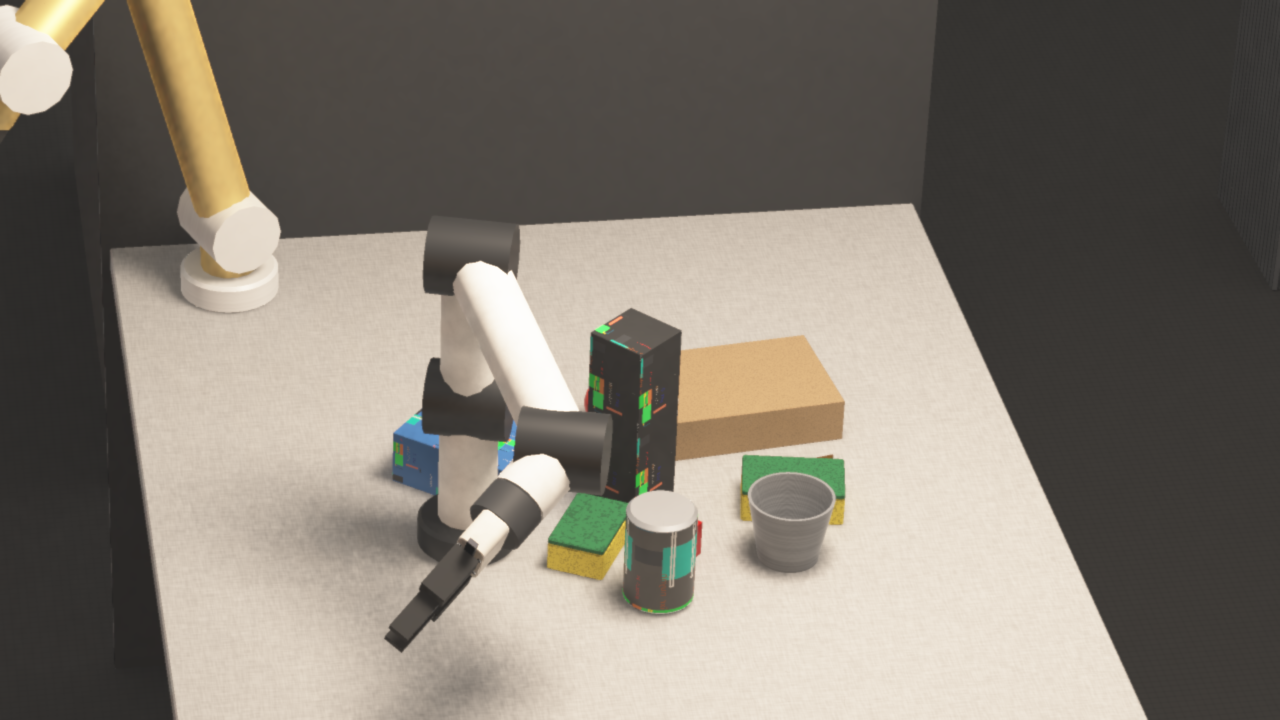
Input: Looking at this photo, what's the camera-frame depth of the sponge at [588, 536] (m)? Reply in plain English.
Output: The range from the camera to the sponge at [588, 536] is 4.50 metres.
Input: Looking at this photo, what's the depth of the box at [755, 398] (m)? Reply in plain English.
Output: The range from the camera to the box at [755, 398] is 4.71 metres.
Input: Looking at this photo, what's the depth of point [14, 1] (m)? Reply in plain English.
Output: The range from the camera to point [14, 1] is 6.86 metres.
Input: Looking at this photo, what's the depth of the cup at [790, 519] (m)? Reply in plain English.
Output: The range from the camera to the cup at [790, 519] is 4.47 metres.
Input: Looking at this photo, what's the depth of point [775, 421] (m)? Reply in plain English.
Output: The range from the camera to point [775, 421] is 4.70 metres.
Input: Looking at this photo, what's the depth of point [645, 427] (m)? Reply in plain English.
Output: The range from the camera to point [645, 427] is 4.54 metres.
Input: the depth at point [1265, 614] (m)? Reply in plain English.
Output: Relative to the camera, point [1265, 614] sits at a depth of 5.54 metres.
